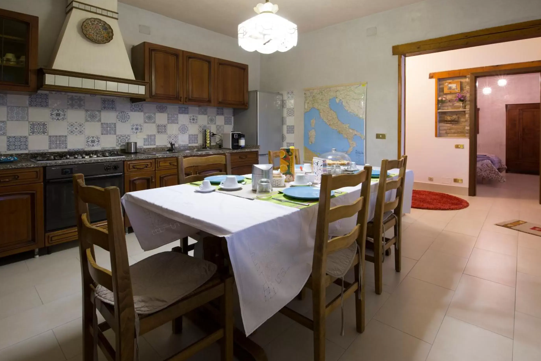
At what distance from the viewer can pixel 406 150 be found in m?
6.10

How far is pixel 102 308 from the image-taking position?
45.9 inches

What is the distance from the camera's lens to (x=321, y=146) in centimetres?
461

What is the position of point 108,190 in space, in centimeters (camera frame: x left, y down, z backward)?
(50, 3, -94)

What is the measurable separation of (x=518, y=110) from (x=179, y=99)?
338 inches

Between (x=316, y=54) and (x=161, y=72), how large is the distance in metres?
2.27

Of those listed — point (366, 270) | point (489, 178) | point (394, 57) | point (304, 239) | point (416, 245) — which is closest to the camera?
point (304, 239)

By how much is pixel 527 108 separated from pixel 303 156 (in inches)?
267

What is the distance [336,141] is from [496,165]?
464cm

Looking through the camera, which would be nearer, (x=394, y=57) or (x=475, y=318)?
(x=475, y=318)

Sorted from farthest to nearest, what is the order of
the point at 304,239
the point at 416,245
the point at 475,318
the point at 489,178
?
the point at 489,178
the point at 416,245
the point at 475,318
the point at 304,239

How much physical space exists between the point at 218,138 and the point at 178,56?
133 centimetres

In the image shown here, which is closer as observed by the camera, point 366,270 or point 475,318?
point 475,318

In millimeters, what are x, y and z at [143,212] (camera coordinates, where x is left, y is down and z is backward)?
(698, 178, -1671)

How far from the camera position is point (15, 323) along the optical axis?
5.79 ft

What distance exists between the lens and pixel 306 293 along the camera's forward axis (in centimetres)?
205

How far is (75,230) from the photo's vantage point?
2925mm

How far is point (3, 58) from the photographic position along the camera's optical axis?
106 inches

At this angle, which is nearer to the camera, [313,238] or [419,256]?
[313,238]

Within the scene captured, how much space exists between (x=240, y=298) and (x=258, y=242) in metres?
0.22

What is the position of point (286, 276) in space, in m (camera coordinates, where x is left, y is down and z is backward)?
(-0.07, 0.42, -1.32)

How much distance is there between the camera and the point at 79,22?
3.08m

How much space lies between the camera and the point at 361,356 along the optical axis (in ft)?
4.79
